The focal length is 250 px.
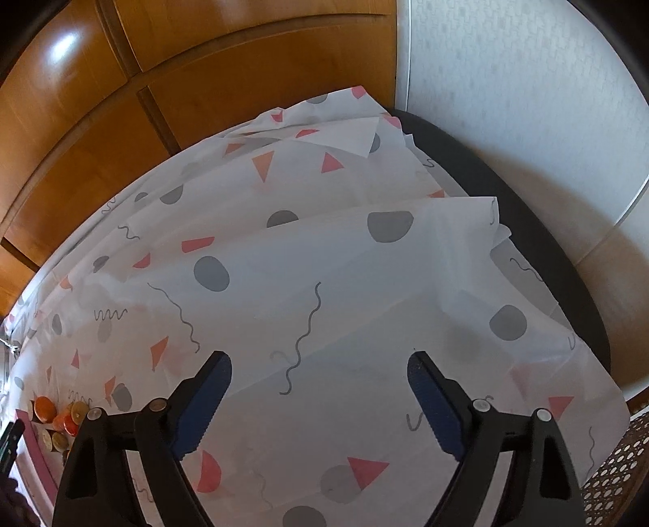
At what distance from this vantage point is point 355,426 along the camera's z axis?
0.484 feet

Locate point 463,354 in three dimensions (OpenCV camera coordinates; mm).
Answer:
(106, 53, 157)

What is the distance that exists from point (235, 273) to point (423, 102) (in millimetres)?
410

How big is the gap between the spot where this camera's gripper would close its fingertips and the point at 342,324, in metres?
0.05

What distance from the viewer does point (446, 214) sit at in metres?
0.15

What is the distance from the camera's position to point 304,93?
0.975ft

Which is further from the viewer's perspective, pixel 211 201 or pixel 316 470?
pixel 211 201

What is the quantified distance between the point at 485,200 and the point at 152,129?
398 millimetres

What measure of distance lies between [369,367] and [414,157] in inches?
9.38

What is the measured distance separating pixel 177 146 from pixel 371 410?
0.40 metres

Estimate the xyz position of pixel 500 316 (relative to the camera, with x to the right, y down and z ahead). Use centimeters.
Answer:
(12.5, 2.3, 13.7)

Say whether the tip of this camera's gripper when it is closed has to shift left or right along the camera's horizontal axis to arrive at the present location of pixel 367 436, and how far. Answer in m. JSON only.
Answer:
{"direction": "right", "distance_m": 0.031}

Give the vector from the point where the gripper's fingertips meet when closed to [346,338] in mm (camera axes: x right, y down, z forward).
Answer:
(18, 3, 44)

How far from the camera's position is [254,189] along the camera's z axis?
241 mm

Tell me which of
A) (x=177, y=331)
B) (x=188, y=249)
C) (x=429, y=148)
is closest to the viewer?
(x=177, y=331)

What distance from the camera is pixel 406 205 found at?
0.15m

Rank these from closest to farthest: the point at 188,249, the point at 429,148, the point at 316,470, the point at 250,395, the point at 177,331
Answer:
the point at 316,470 < the point at 250,395 < the point at 177,331 < the point at 188,249 < the point at 429,148

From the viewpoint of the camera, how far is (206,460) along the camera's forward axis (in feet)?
0.47

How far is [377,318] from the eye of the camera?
17.6cm

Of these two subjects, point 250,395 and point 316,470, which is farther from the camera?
point 250,395

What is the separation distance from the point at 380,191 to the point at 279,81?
0.756 feet

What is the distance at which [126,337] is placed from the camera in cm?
19.7

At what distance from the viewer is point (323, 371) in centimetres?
16.6

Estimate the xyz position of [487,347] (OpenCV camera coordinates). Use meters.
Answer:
(0.127, 0.049, 0.153)

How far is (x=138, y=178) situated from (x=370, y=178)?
0.33 meters

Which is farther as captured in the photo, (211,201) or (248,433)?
(211,201)

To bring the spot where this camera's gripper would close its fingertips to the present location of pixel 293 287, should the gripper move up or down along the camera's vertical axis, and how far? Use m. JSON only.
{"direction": "up", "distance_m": 0.033}
